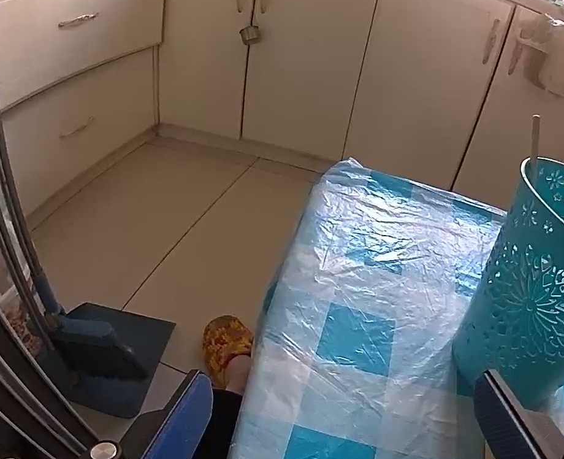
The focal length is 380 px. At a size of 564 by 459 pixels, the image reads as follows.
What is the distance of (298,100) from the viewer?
116.1cm

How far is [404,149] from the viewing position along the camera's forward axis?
44.13 inches

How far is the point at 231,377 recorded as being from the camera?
57.6 cm

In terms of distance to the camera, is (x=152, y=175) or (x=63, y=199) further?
(x=152, y=175)

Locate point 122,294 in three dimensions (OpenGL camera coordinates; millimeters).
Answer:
(-387, -143, -840)

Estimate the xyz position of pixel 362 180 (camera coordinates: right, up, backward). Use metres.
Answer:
(0.096, 0.061, -0.448)

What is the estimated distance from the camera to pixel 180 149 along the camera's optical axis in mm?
1389

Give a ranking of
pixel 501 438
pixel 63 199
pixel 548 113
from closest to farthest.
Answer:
pixel 501 438, pixel 548 113, pixel 63 199

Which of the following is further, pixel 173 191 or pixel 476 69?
pixel 173 191

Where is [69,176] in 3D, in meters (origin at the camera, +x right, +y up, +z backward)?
(-0.676, 0.182, -1.053)

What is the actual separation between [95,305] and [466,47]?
1.146 metres

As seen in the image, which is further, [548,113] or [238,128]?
[238,128]

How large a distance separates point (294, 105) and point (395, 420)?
1.092 m

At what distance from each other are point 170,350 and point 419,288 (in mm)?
578

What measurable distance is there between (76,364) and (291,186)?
34.22 inches

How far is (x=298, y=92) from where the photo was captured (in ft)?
3.758

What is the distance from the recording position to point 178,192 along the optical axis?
117.0cm

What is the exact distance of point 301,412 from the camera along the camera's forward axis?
22.3 centimetres

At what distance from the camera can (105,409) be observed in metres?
0.575

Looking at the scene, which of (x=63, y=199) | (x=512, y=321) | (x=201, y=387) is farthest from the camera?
(x=63, y=199)

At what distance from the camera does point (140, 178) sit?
1.225m

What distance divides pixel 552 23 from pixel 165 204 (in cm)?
117.9

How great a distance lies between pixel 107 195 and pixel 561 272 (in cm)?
122.4
